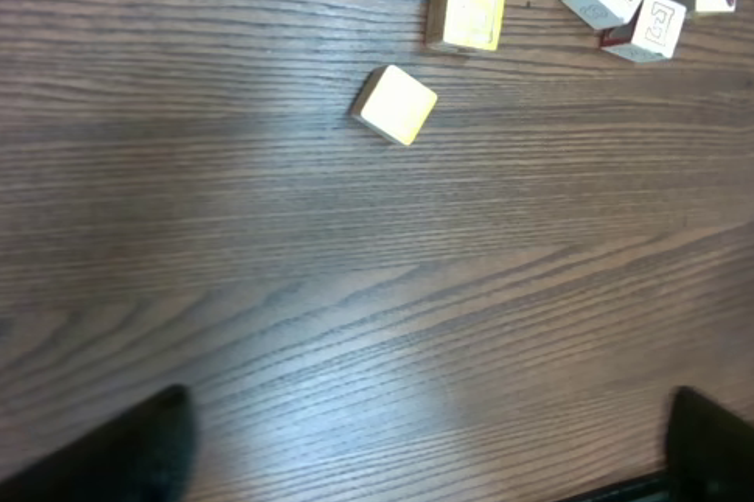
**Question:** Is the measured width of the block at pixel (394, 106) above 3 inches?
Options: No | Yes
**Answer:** No

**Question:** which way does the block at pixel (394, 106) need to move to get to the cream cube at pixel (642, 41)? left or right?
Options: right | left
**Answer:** right

